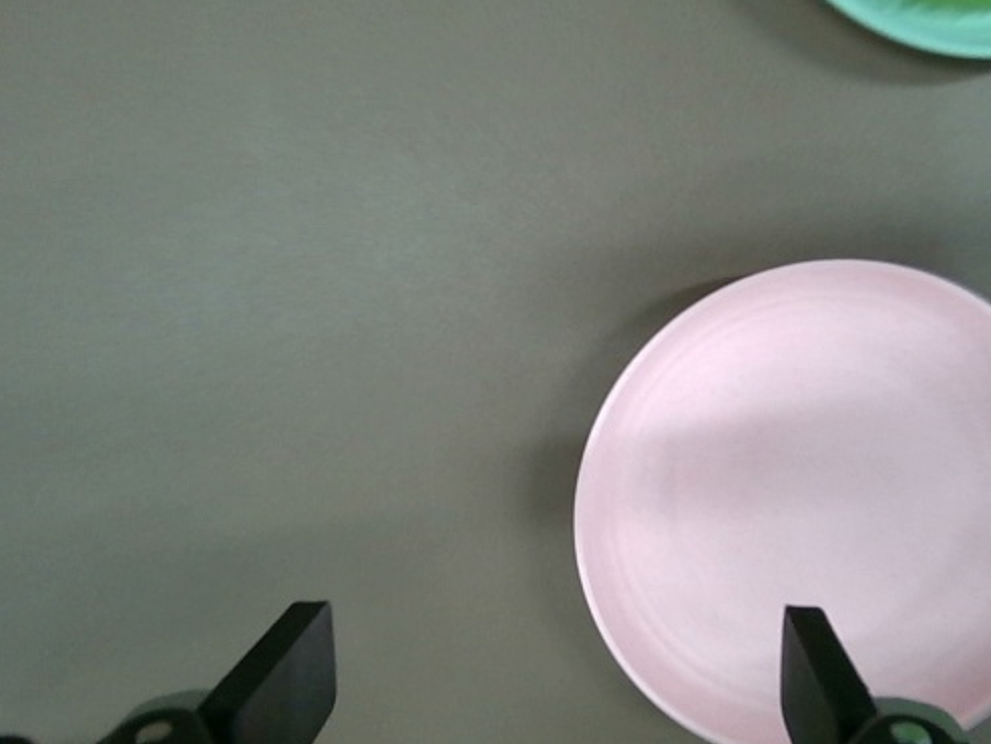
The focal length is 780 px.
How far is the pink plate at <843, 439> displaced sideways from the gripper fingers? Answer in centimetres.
Right by 10.7 cm.
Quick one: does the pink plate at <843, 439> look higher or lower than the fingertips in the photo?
Higher.
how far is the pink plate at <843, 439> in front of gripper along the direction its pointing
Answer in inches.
6.2 in.
